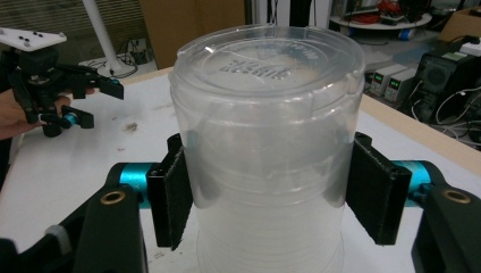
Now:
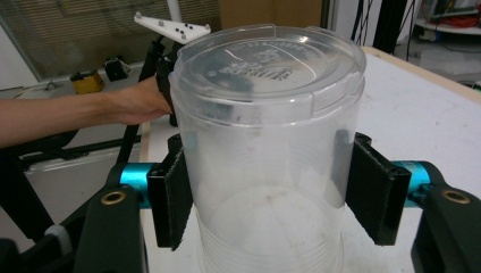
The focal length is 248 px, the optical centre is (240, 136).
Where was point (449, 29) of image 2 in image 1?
[359, 25]
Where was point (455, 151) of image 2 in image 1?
hidden
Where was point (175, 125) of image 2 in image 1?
[52, 137]
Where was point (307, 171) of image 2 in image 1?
moved
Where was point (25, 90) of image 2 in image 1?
out of view
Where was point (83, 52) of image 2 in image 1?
out of view
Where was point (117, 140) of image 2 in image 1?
hidden
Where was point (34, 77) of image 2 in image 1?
out of view
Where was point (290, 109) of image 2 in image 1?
moved
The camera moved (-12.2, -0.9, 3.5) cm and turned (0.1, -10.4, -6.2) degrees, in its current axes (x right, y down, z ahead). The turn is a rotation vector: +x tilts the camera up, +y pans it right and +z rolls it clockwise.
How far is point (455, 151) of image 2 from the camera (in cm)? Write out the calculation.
Match in image 1: hidden, so can't triangulate
Depth ≈ 30.2 cm
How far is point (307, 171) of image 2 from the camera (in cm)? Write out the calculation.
Match in image 1: it moved, so can't triangulate
Depth ≈ 7.2 cm
